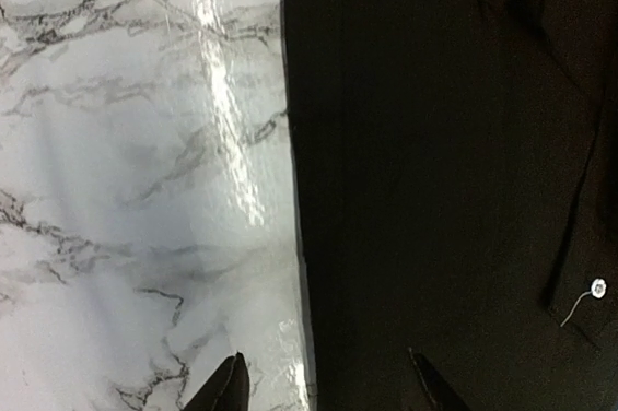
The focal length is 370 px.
**Question:** Which half of the picture (right or left) would you mask so that the white button @ x=597, y=289 stays visible?
a: right
b: left
**Answer:** b

**Question:** If the gripper moved a little to the right in this view, would it get closer to the white button @ x=597, y=289?
a: no
b: yes
**Answer:** b

